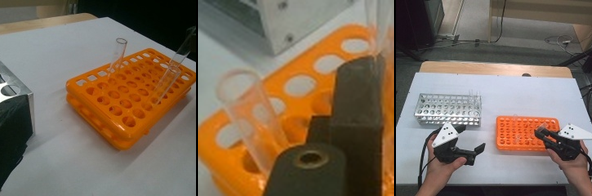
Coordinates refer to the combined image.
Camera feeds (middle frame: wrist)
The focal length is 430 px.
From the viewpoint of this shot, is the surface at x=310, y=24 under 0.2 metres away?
No.

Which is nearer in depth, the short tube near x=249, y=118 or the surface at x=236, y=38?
The short tube near x=249, y=118.

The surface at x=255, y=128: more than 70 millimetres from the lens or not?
Yes.

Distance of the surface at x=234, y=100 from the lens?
14.2 centimetres.

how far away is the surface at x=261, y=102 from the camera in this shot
14.9 centimetres.

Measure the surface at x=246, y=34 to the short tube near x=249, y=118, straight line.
21.9 centimetres.

